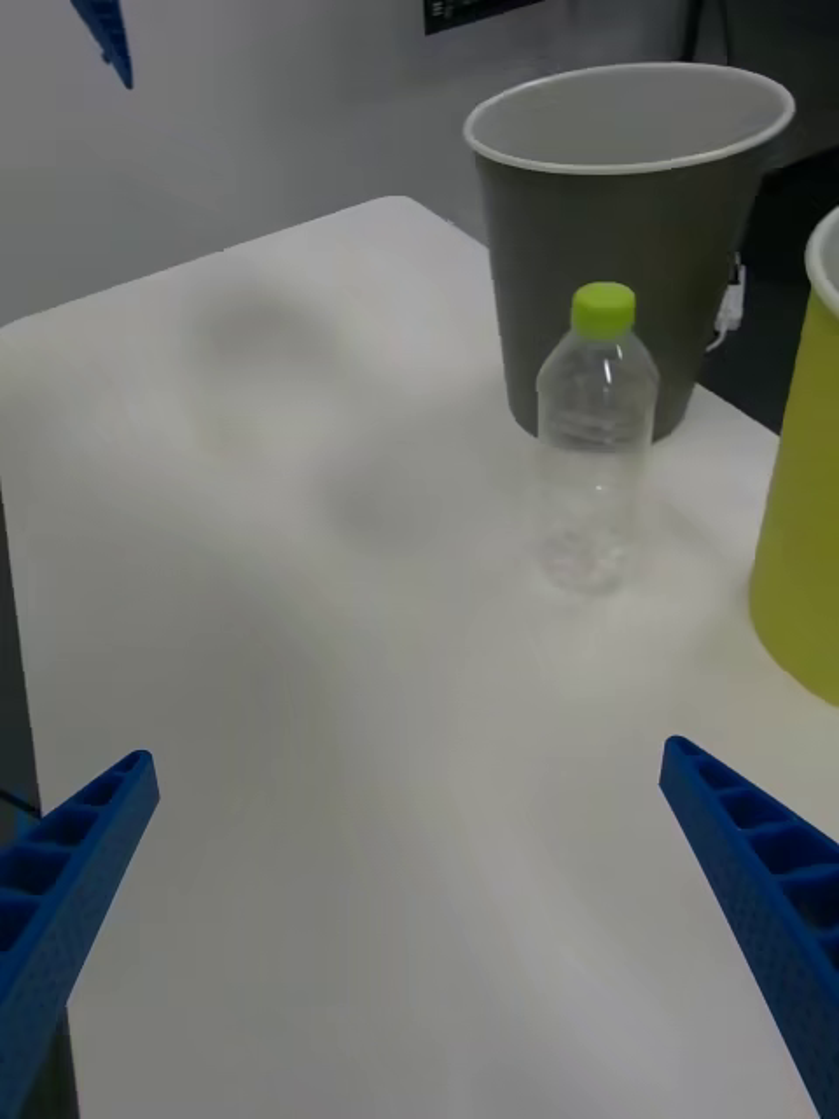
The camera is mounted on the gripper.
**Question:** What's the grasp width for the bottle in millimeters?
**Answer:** 63

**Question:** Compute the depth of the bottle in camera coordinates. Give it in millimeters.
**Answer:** 389

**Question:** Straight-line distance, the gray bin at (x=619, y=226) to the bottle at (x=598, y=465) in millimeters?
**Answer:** 152

